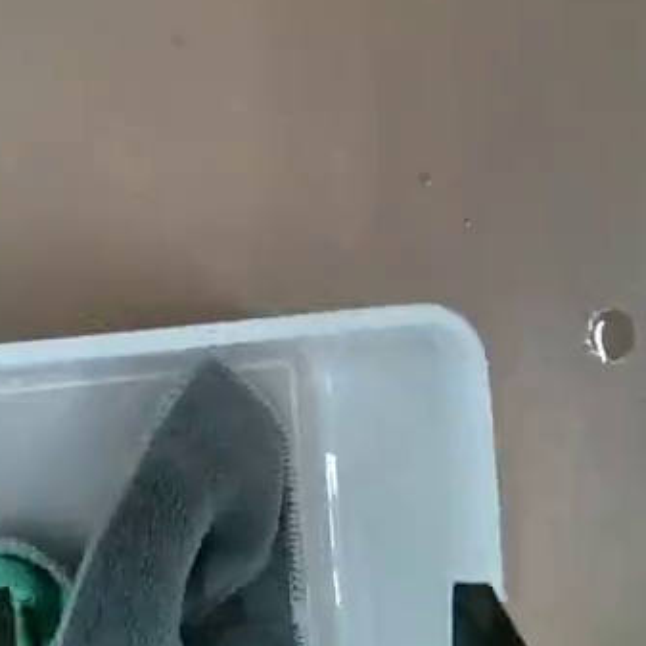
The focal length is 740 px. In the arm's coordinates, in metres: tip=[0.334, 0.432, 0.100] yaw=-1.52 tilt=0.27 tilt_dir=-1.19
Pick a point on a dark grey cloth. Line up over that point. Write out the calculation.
Dark grey cloth: at (192, 576)
Spot straight below the gripper: (203, 521)
Gap right in the image ≈ -0.003 m
Gap up in the image ≈ -0.018 m
Image right, in the arm's axes = (cos(yaw), sin(yaw)) = (cos(-1.52), sin(-1.52)) = (0.051, -0.999)
Image up, in the arm's axes = (-sin(yaw), cos(yaw)) = (0.999, 0.051)
Move = gap right × image right + gap up × image up = -0.003 × (0.051, -0.999) + (-0.018) × (0.999, 0.051) = (-0.018, 0.002) m
New position = tip + move = (0.334, 0.432) + (-0.018, 0.002) = (0.316, 0.434) m
Distance to move = √((-0.018)² + 0.002²) = 0.018 m
Already lined up (within 0.02 m)? 0.018 < 0.02, so yes
